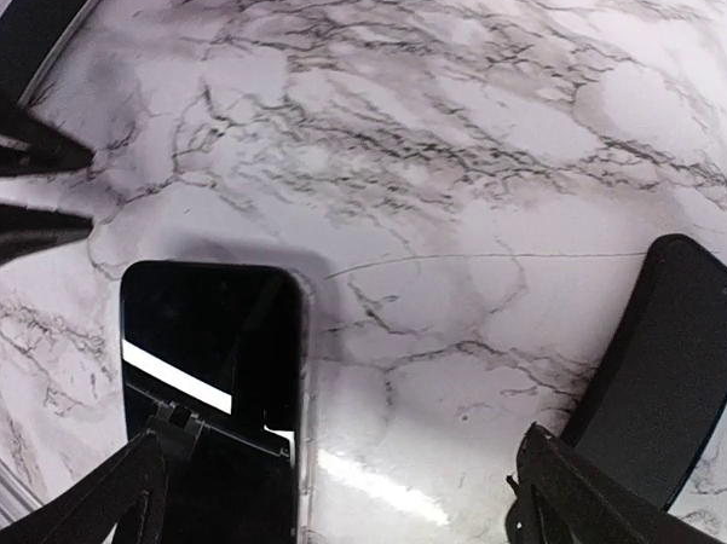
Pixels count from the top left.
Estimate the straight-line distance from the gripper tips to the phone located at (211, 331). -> It's 0.072 m.
